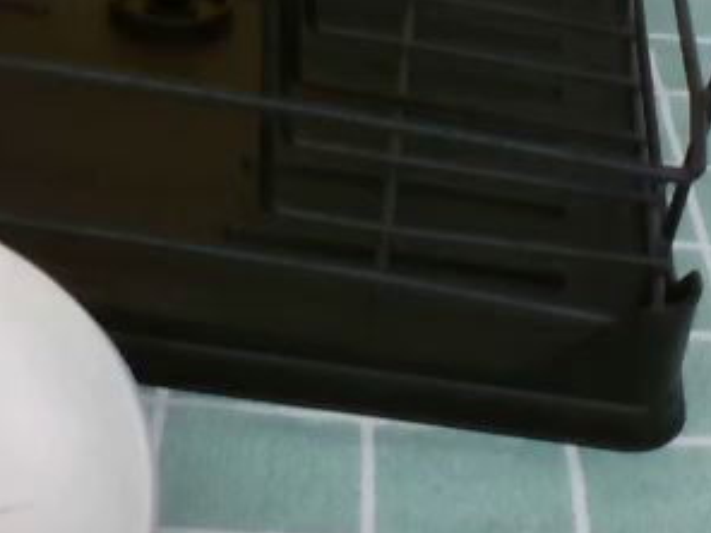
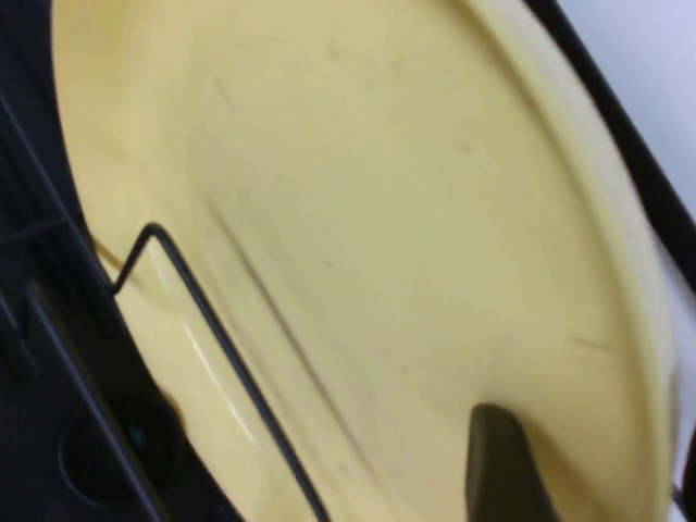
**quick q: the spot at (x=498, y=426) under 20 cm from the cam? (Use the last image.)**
yes

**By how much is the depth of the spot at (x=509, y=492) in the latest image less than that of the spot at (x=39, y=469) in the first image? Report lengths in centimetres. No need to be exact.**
20 cm

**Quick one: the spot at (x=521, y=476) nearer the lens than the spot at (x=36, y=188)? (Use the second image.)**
yes

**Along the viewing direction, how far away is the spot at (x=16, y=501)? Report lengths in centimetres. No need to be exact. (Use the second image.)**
roughly 23 cm

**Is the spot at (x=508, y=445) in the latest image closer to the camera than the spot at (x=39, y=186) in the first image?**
yes

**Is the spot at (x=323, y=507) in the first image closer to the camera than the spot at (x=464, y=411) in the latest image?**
no

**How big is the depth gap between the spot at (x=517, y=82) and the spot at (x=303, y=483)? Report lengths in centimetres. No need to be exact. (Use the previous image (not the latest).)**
roughly 12 cm

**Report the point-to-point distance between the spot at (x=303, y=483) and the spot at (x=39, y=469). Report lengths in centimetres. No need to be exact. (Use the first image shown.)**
roughly 7 cm

